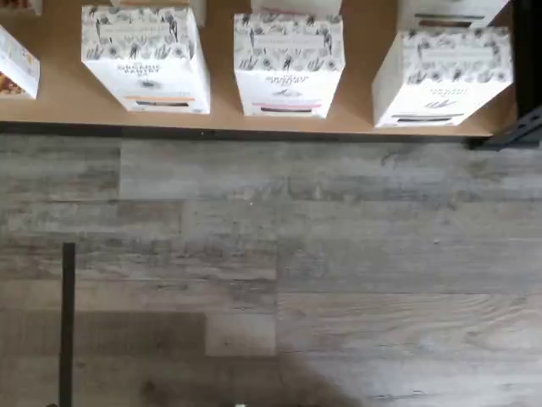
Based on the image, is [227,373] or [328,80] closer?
[328,80]

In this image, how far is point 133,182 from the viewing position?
80.0 cm

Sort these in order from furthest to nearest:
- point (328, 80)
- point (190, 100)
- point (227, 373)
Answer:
point (227, 373) → point (190, 100) → point (328, 80)

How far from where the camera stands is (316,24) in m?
0.564

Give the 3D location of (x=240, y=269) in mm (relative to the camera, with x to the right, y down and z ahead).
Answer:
(-58, 87, 783)

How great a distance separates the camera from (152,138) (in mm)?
808

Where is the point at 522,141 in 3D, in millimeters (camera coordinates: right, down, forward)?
(364, -107, 769)

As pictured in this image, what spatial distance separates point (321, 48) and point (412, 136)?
0.972 ft

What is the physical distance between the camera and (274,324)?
0.772 metres

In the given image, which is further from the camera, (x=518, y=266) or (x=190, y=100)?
(x=518, y=266)

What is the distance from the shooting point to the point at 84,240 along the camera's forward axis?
0.789m

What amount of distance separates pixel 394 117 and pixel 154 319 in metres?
0.456

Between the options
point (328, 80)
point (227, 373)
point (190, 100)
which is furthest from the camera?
point (227, 373)

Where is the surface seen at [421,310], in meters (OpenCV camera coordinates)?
(0.217, 0.148, 0.776)

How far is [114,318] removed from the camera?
77.5 centimetres

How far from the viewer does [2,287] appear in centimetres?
78.2

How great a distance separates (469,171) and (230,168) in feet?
1.233

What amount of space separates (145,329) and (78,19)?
47.0 cm

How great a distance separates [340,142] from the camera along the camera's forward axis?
2.662ft

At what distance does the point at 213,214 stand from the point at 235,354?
214mm

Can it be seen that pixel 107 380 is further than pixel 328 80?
Yes

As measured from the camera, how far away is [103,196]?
2.617ft

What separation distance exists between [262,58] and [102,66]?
18.1 cm
